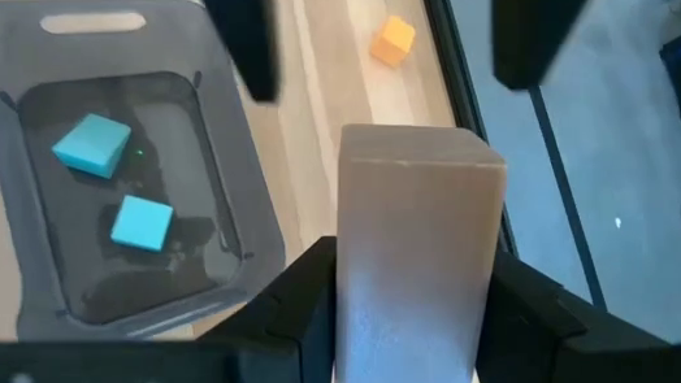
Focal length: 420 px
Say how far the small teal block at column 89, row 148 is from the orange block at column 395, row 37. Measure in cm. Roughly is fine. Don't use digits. Twenty-eight centimetres.
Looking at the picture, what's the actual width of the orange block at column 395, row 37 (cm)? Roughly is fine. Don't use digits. Three centimetres.
